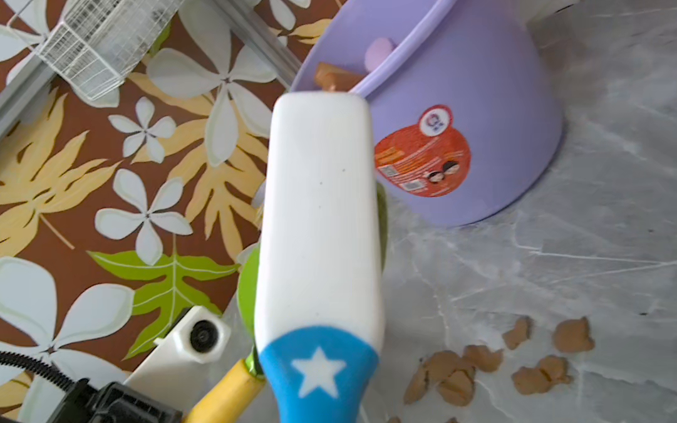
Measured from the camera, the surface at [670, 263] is 27 cm away.
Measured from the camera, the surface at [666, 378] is 24 cm away.
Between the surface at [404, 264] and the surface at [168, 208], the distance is 44 cm.
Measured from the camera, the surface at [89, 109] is 63 cm away.
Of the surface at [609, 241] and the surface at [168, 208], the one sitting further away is the surface at [168, 208].
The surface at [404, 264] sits 44 cm from the camera.
